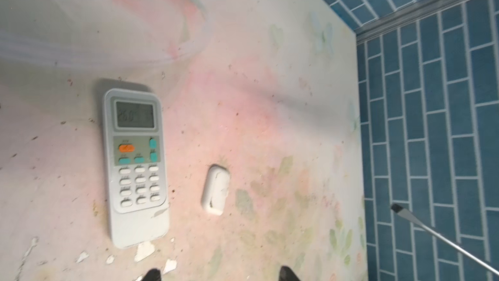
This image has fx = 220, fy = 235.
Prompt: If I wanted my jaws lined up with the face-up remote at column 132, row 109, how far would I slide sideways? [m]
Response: 0.078 m left

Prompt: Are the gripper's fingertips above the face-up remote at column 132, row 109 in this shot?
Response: no

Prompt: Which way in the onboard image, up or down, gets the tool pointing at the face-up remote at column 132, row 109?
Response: up

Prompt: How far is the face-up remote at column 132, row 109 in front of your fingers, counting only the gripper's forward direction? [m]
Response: about 0.140 m

